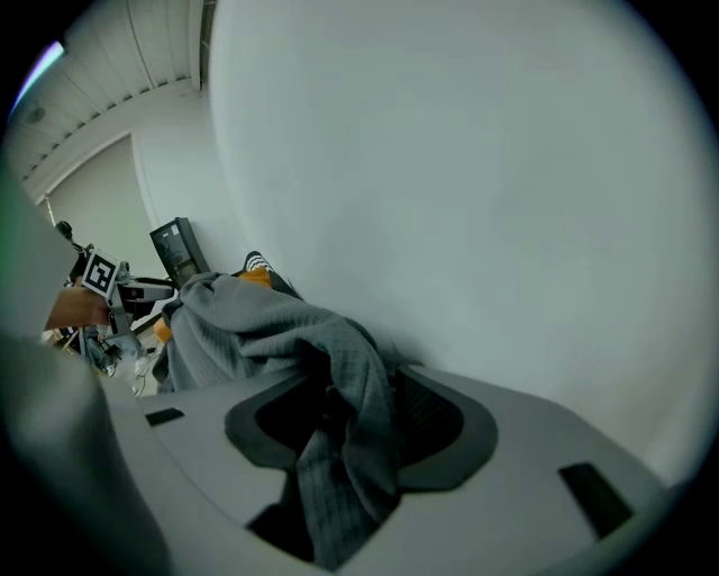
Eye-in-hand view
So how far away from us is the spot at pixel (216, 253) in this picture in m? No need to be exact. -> The spot at pixel (216, 253) sits about 1.8 m away.
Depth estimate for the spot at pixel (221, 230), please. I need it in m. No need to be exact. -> The camera is 1.7 m from the spot at pixel (221, 230).
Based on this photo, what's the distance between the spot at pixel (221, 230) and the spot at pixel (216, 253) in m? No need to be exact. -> Best guess: 0.3 m.
